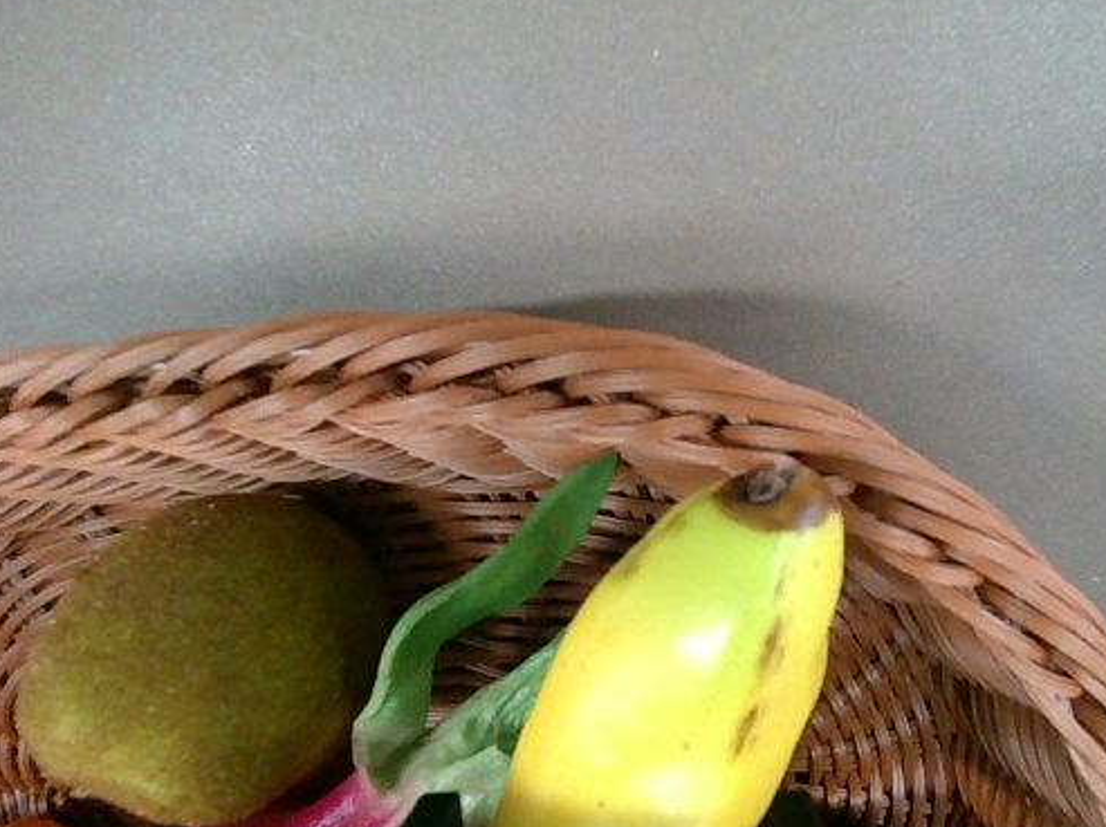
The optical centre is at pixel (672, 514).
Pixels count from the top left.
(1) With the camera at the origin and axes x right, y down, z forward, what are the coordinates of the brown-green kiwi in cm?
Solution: (-8.3, 2.7, 15.2)
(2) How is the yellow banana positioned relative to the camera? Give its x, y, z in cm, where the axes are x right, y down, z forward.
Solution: (0.0, 2.6, 10.9)
